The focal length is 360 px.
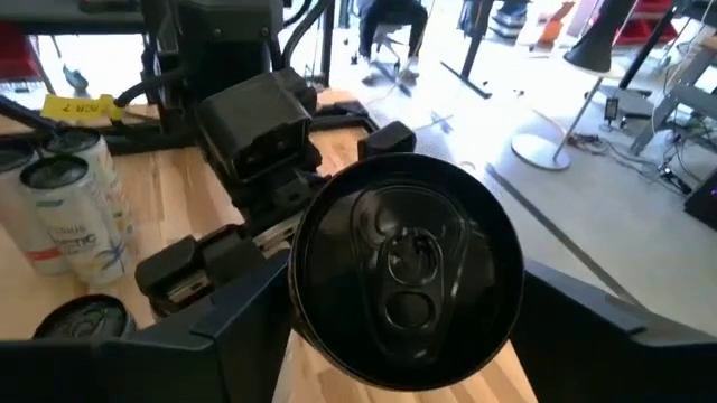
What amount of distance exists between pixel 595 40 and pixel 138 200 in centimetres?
229.6

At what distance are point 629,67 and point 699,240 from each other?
1979 millimetres

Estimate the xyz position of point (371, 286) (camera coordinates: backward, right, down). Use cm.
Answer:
(-8.5, 0.1, 2.0)

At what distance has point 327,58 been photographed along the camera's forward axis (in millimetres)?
2748

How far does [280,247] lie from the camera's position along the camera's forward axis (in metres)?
0.231

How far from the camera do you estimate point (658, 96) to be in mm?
3338

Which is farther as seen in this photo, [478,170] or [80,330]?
[478,170]

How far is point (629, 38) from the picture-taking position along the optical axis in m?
3.702

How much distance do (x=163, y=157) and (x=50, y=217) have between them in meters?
0.295

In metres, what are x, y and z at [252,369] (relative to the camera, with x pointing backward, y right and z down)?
(-0.073, -0.023, 0.034)

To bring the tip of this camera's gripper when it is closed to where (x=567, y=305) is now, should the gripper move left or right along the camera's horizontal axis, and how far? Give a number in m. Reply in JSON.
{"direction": "right", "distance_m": 0.030}

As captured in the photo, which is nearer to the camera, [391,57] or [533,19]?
[391,57]

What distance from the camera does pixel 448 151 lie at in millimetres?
2451

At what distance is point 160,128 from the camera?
0.656 m

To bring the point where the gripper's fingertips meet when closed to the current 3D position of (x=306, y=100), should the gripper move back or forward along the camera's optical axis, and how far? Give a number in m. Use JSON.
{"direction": "forward", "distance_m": 0.082}

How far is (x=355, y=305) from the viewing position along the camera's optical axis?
8.5 centimetres

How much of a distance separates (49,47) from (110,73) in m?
0.311

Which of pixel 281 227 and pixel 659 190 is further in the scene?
pixel 659 190

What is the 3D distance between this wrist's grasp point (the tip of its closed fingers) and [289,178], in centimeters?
12.9

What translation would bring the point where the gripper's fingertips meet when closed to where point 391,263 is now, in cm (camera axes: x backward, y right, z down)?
(2.4, -0.4, -0.4)

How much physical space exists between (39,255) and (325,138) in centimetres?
48.6

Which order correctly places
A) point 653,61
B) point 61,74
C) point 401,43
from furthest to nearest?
point 653,61 > point 401,43 > point 61,74

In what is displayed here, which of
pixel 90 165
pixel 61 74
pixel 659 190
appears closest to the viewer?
pixel 90 165

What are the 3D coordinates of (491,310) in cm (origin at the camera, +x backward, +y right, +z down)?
(-8.8, 3.1, 2.7)

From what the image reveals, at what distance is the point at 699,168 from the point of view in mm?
2530

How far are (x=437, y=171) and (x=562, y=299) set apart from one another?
0.130 ft

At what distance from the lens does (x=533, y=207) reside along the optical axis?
212.5 cm
